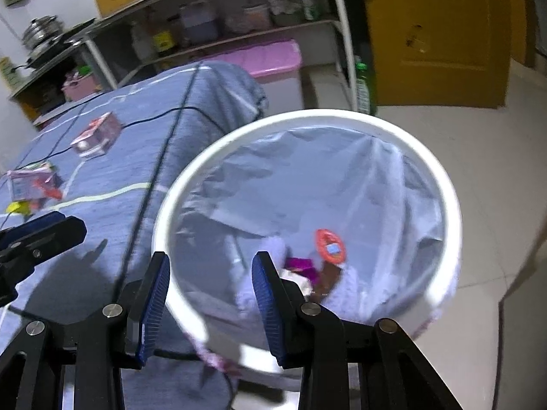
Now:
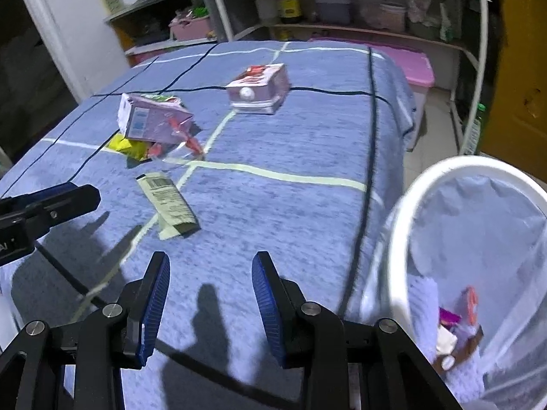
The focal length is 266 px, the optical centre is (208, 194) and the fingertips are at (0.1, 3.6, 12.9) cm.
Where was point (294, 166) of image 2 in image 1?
[108, 187]
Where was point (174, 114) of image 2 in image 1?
[40, 176]
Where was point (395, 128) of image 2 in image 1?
[209, 126]
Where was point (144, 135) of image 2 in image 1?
[24, 196]
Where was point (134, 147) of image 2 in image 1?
[22, 207]
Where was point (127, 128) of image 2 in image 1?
[13, 195]
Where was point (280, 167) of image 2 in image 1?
[101, 191]
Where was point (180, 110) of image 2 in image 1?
[45, 172]
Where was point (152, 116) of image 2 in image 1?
[26, 182]
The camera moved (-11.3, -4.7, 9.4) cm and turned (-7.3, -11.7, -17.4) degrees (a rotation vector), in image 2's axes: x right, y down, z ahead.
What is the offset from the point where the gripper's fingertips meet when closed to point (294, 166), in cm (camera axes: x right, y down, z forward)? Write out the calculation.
Match in image 1: (108, 187)
Lens distortion: too large to triangulate
Estimated depth ≈ 21.1 cm
Right of the camera ≈ 7.1 cm
Down from the camera ≈ -2.3 cm
From the fingertips = (right, down, depth) - fingertips = (7.1, -2.3, 21.1) - (0.1, 3.6, 12.9) = (7.0, -5.9, 8.2) cm
Between the fingers? no
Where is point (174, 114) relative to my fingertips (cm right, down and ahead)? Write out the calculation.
Match in image 1: (40, 176)
Lens distortion: too large to triangulate
Estimated depth ≈ 26.3 cm
Right of the camera ≈ -3.5 cm
Down from the camera ≈ -8.2 cm
From the fingertips = (right, down, depth) - fingertips = (-3.5, -8.2, 26.3) - (0.1, 3.6, 12.9) = (-3.6, -11.8, 13.4) cm
Between the fingers? no
